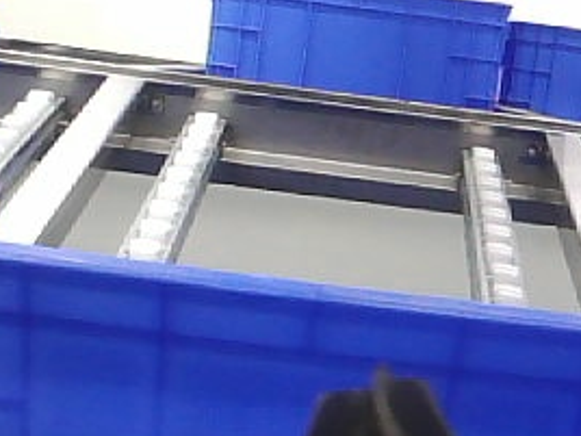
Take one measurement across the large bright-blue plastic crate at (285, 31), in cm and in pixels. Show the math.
Real size ≈ 41.7 cm
Edge pixels: (213, 21), (501, 58)
Apparent size = √((501 - 213)² + (58 - 21)²) = 290 px
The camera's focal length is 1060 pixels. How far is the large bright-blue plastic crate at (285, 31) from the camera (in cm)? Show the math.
Distance from the camera = focal length × real size / apparent size = 1060 × 41.7 / 290 = 152.4 cm
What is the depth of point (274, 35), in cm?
152.5
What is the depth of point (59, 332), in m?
0.503
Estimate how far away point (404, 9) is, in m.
1.522
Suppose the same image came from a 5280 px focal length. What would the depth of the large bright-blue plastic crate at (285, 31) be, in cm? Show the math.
Distance from the camera = focal length × real size / apparent size = 5280 × 41.7 / 290 = 759.2 cm
